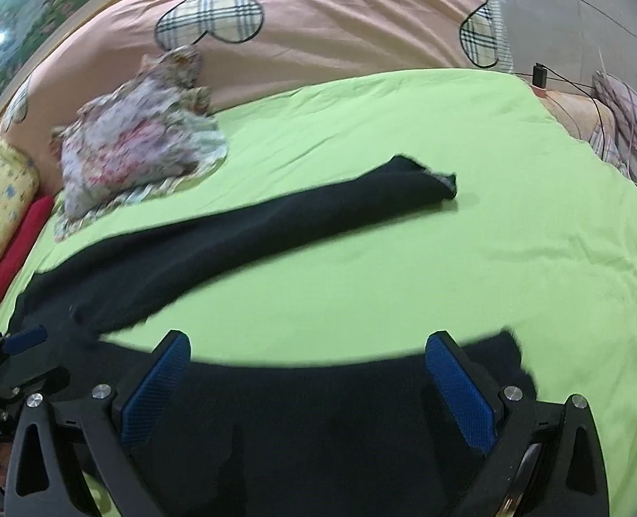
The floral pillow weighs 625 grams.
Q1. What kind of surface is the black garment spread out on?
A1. It is spread out on a bed covered with a light green sheet.

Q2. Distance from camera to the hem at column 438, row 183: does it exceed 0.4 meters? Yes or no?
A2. No.

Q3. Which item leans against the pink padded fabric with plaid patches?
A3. A floral pillow with a ruffled edge leans against it.

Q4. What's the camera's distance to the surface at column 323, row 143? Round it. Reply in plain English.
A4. About 0.37 meters.

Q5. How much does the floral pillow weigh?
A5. The floral pillow weighs 625 grams.

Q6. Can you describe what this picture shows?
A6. A pair of grippers with blue pads reaches toward a black piece of clothing on a green-sheeted bed, with a few cushions at the upper left.

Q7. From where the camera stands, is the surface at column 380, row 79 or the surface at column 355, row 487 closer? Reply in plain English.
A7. Pretty sure it's the surface at column 355, row 487.

